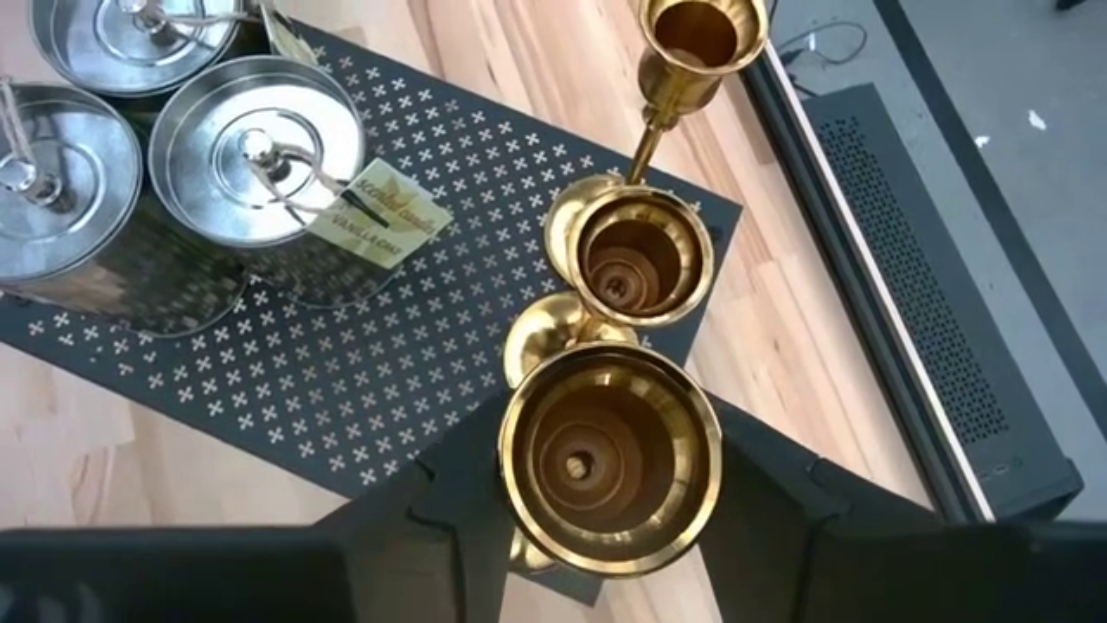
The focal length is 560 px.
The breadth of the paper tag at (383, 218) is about 3.6 centimetres.
